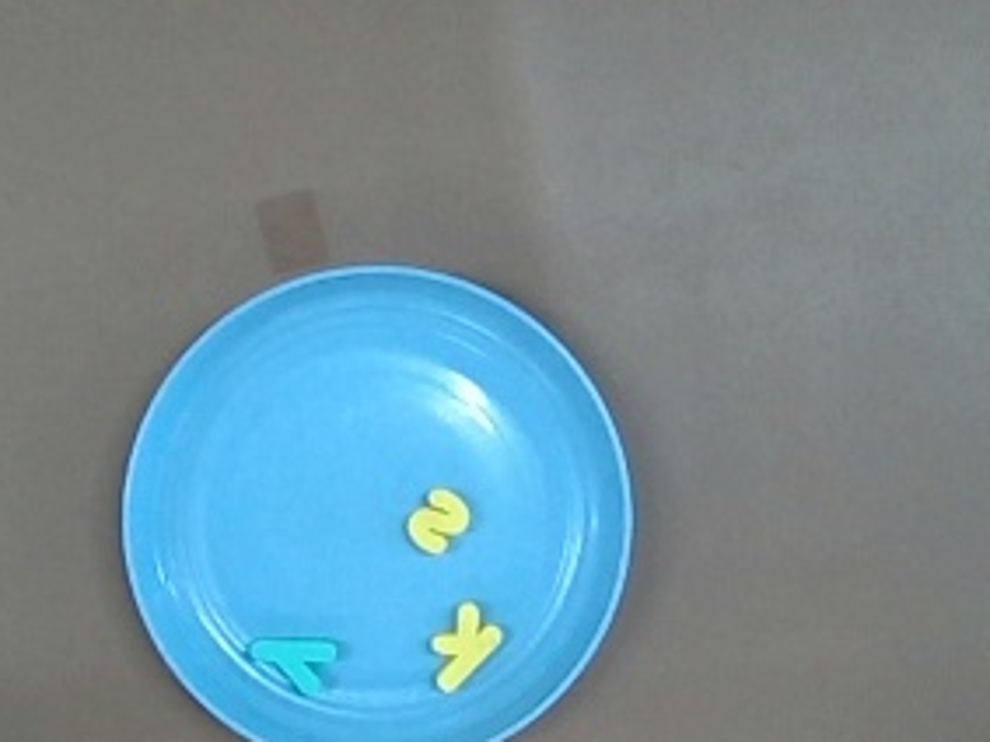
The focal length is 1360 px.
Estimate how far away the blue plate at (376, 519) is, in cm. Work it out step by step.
Physical size ≈ 20.0 cm
Edges: (120, 519), (634, 519)
Size in the image = 634 − 120 = 514 px
Distance from the camera = focal length × physical size / size in the image = 1360 × 20.0 / 514 = 52.9 cm
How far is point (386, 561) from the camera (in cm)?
54.5
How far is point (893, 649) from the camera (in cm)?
55.6
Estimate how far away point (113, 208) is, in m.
0.54
